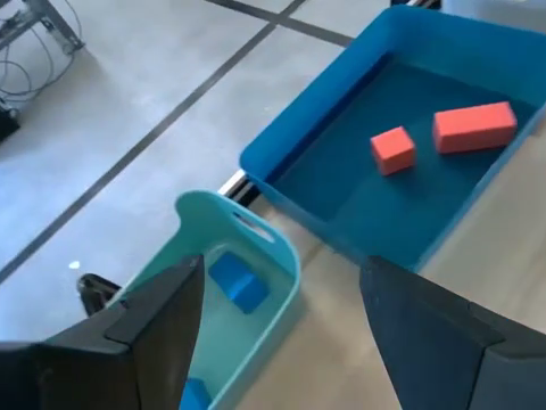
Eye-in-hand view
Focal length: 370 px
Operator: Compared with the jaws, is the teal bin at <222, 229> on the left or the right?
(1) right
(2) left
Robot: 2
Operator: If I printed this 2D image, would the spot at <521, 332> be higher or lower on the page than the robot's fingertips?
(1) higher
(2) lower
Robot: 2
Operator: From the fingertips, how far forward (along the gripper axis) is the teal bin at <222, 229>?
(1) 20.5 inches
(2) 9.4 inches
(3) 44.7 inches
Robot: 2
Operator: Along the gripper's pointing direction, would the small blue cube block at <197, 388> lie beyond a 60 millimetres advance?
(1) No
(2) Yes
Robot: 2
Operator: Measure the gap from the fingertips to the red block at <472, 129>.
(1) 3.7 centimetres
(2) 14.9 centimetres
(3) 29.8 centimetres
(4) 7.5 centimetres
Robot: 3
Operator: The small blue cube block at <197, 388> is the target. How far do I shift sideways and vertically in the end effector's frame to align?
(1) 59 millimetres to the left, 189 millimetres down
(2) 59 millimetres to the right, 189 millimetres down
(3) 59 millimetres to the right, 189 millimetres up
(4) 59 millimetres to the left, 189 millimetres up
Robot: 1
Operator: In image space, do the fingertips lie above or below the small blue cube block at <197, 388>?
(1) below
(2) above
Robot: 2
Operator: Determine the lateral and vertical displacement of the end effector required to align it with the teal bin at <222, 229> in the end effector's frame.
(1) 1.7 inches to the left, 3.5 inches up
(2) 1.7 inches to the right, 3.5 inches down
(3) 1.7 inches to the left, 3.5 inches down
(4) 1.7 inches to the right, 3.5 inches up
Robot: 3
